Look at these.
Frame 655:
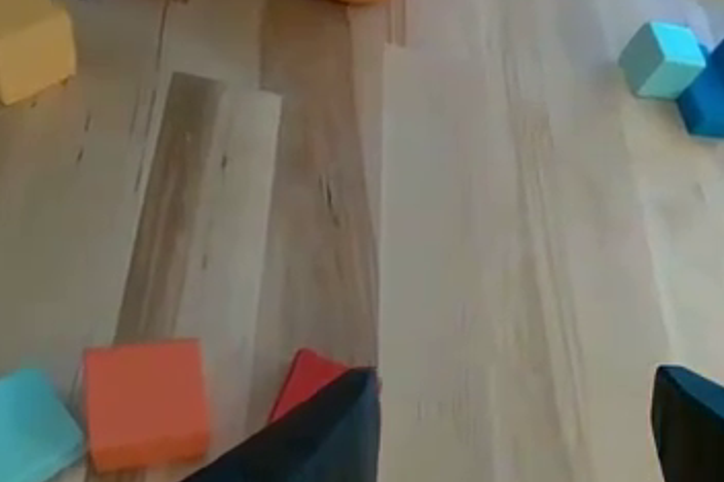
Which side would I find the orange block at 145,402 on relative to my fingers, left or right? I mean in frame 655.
Left.
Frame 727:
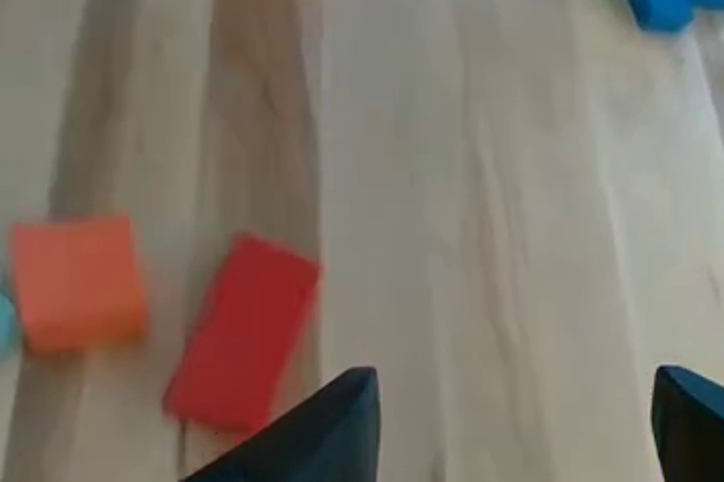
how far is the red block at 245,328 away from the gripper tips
126 mm.
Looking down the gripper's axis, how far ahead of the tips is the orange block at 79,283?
73 mm.
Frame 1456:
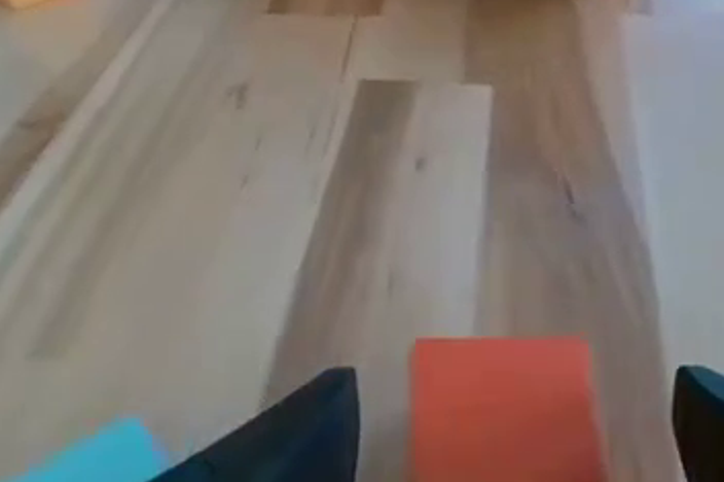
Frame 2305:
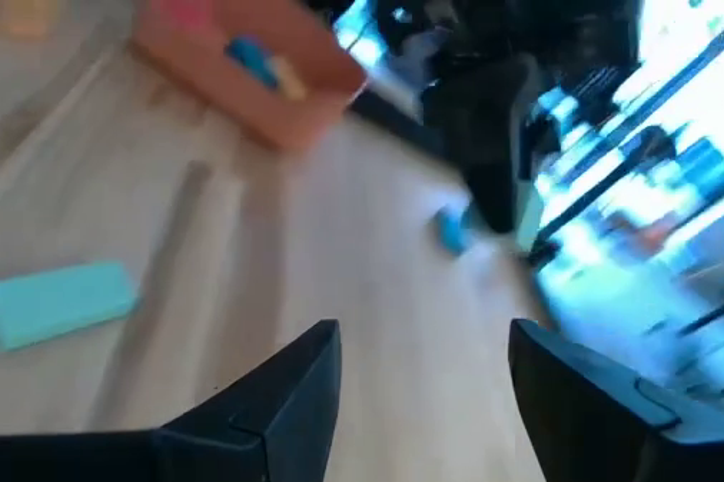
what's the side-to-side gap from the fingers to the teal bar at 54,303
168 mm left.
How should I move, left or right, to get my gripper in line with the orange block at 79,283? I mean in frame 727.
Left.
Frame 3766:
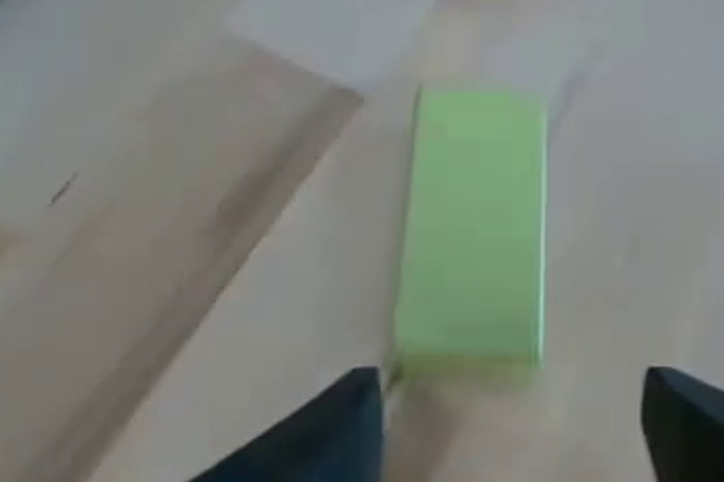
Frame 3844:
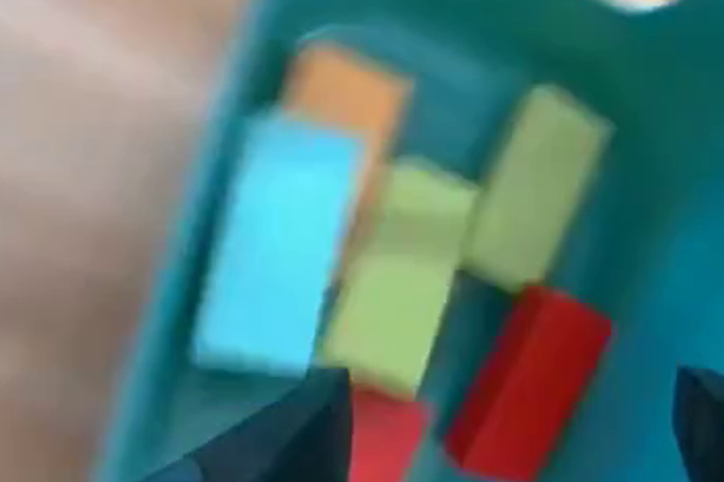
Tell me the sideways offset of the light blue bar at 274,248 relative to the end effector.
55 mm left.
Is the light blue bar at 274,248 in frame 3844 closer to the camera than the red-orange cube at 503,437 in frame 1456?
No.
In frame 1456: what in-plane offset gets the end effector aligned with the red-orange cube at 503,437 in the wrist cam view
4 mm left, 5 mm down.
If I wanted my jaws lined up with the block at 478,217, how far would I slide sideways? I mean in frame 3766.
7 mm left.
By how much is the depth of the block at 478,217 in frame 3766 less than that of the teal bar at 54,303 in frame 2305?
72 mm.
